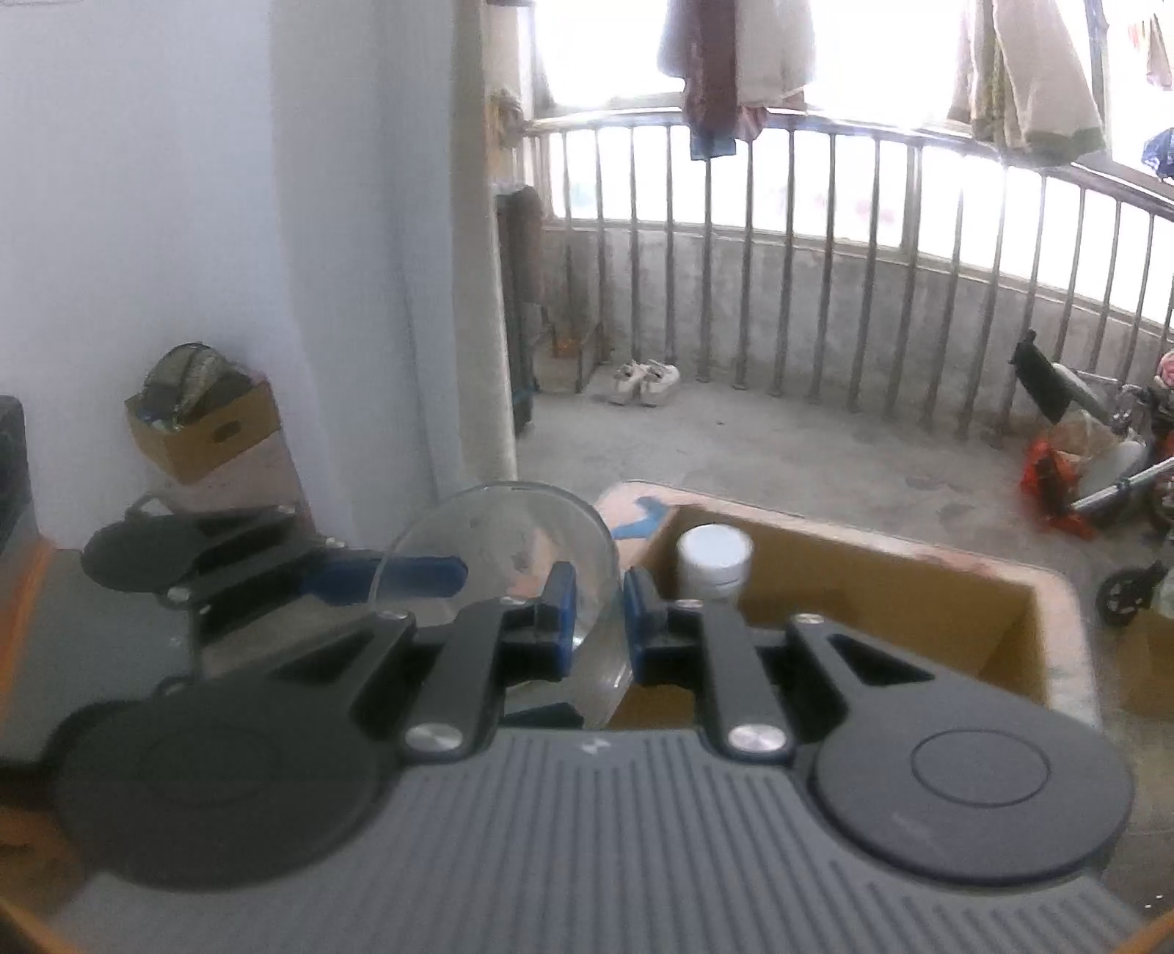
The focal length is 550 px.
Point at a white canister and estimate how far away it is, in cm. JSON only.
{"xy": [715, 555], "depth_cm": 41.7}
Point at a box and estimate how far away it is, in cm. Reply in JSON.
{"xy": [210, 442], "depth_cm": 103.5}
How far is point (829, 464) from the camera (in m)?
1.60
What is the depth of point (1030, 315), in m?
1.40
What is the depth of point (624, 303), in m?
2.24
